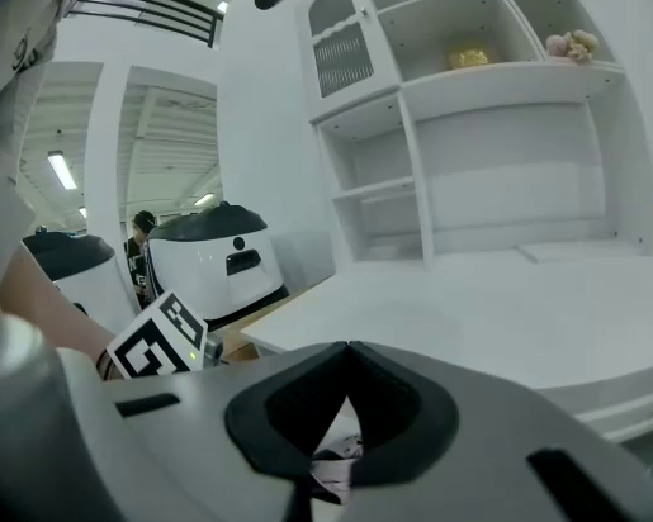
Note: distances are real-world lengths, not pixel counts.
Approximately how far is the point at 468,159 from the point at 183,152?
159.63 inches

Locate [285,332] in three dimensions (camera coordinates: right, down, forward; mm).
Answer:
(-70, 122, 317)

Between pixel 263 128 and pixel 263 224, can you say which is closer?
pixel 263 224

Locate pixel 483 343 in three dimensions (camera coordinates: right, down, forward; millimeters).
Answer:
(189, 104, 181)

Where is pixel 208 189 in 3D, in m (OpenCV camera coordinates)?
(-3.365, -1.983, 4.848)

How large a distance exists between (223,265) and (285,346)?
51.9cm

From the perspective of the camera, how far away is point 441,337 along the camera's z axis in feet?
0.720

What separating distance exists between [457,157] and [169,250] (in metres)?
1.062

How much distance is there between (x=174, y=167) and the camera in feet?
10.282

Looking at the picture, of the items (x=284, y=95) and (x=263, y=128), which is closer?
(x=284, y=95)

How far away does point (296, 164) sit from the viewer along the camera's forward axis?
0.915m

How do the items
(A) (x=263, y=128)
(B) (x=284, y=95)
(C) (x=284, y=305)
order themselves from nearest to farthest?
1. (C) (x=284, y=305)
2. (B) (x=284, y=95)
3. (A) (x=263, y=128)

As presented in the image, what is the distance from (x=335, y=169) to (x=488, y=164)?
1.689 ft

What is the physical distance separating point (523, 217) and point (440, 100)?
452 millimetres

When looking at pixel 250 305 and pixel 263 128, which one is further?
pixel 263 128

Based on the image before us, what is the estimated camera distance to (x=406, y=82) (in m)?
0.346

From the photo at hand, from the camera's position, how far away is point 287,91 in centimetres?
82.8

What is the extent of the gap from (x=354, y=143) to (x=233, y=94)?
4.025 ft

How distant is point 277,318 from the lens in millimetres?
376

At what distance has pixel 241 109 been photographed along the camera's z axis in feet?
3.574

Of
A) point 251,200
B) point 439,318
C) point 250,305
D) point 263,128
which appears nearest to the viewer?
point 439,318

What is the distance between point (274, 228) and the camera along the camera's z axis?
1.137 metres

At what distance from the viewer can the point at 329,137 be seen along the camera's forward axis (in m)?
0.555
